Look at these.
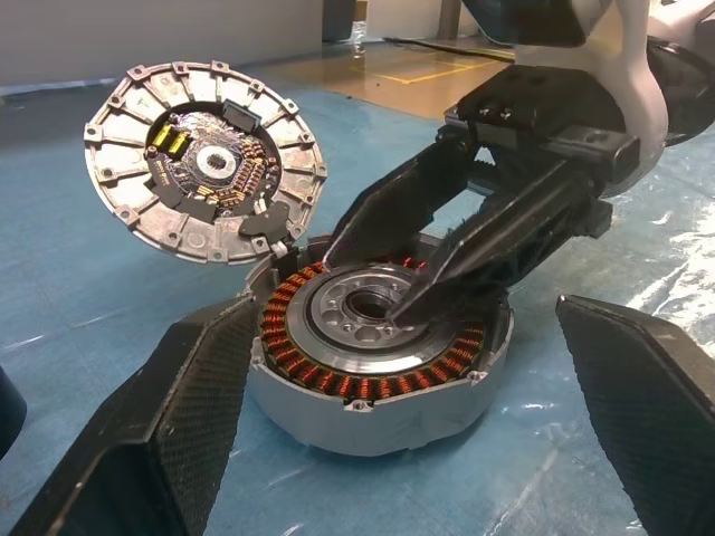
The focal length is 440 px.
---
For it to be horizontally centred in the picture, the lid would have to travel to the right.
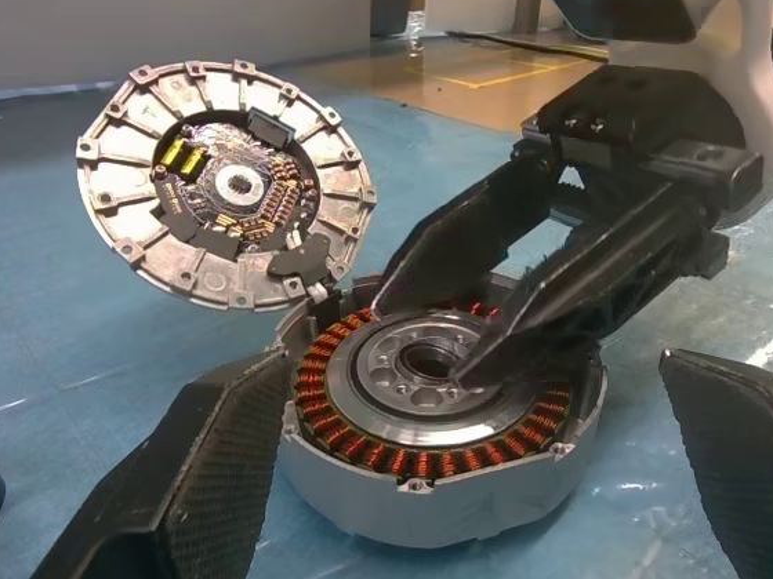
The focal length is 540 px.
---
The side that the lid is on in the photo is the left.
